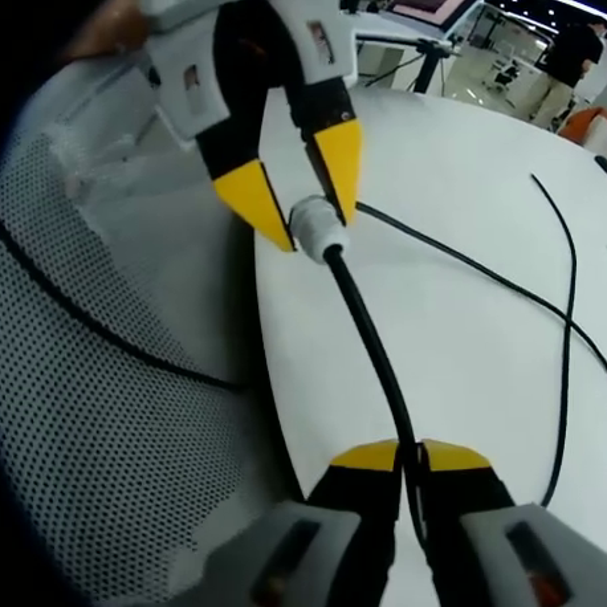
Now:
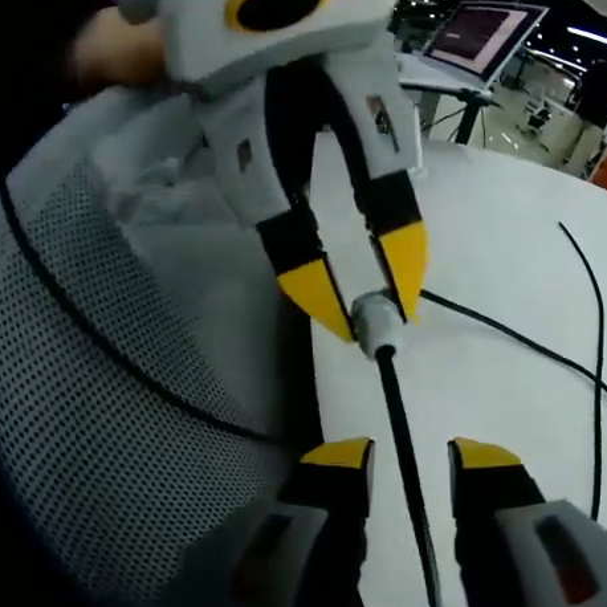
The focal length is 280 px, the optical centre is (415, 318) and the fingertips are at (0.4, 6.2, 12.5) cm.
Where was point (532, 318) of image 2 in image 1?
[496, 250]
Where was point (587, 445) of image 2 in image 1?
[553, 386]
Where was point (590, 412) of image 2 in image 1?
[557, 351]
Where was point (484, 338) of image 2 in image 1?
[442, 267]
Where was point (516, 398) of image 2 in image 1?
[477, 329]
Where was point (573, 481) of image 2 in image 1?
[539, 422]
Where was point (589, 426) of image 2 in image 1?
[555, 364]
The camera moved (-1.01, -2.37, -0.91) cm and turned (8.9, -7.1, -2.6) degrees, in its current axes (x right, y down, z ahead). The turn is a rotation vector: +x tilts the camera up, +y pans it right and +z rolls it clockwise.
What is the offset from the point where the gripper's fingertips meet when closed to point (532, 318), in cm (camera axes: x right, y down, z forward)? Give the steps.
In image 1: (496, 250)
Lens distortion: too large to triangulate
Depth ≈ 30.0 cm
Right of the camera ≈ 13.3 cm
Down from the camera ≈ 0.0 cm
Offset = (right, down, depth) - fingertips = (13.3, 0.0, 30.0) - (0.4, 6.2, 12.5) = (12.9, -6.2, 17.5) cm
Between the fingers? no
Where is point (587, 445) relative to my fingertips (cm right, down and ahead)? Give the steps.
In image 1: (553, 386)
Lens distortion: too large to triangulate
Depth ≈ 22.7 cm
Right of the camera ≈ 17.8 cm
Down from the camera ≈ 13.1 cm
Offset = (right, down, depth) - fingertips = (17.8, 13.1, 22.7) - (0.4, 6.2, 12.5) = (17.4, 6.9, 10.2) cm
Between the fingers? no
